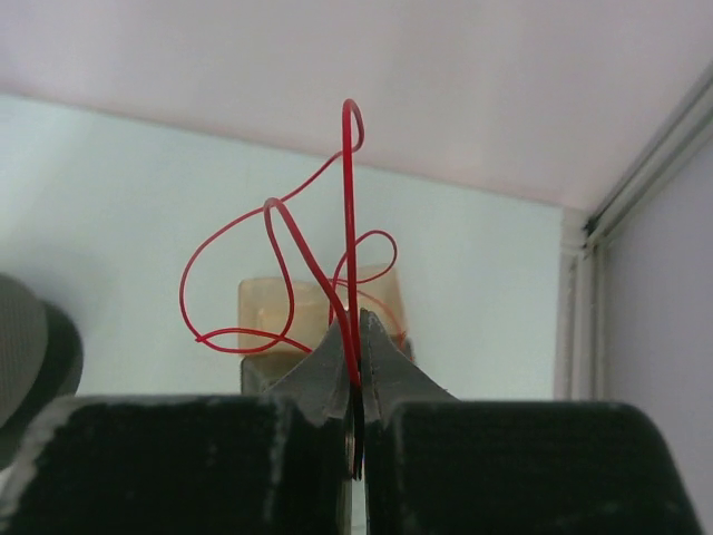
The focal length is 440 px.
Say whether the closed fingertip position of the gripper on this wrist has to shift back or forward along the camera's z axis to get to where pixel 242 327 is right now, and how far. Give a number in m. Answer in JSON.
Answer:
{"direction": "forward", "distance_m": 0.305}

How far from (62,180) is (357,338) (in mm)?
645

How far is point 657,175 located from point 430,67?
10.92 inches

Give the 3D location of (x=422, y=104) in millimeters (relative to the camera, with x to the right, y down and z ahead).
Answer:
(71, -193, 506)

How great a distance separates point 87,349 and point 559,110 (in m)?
0.58

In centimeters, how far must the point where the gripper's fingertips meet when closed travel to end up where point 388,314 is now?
34.6

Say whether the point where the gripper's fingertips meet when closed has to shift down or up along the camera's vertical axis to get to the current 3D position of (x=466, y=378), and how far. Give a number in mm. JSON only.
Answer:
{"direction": "down", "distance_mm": 98}

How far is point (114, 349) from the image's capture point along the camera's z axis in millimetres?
475

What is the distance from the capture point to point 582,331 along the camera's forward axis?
1.664ft

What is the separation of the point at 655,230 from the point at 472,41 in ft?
0.92

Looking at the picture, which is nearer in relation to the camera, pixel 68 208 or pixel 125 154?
pixel 68 208

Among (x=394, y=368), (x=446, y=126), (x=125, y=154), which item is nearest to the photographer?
(x=394, y=368)

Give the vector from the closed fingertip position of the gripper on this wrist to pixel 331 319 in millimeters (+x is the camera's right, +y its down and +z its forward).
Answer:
(-32, 38, 338)

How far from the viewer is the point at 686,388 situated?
0.36 m

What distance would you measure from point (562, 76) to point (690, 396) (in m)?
0.32

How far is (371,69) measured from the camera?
484 millimetres

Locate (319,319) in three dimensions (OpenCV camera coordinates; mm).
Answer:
(-48, 55, 492)

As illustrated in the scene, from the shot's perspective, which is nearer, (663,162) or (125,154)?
(663,162)

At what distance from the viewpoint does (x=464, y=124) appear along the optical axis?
0.52 meters

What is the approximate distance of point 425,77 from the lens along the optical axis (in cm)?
47.6

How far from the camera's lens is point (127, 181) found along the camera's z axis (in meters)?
0.59

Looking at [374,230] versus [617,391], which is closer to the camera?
[617,391]

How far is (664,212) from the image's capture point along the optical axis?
46.0cm

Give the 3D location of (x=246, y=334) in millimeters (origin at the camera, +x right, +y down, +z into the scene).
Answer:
(-122, 69, 463)

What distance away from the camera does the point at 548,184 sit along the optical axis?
0.56 m

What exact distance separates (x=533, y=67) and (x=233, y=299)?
0.41 m

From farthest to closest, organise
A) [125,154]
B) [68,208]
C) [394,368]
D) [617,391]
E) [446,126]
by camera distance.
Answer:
[125,154], [68,208], [446,126], [617,391], [394,368]
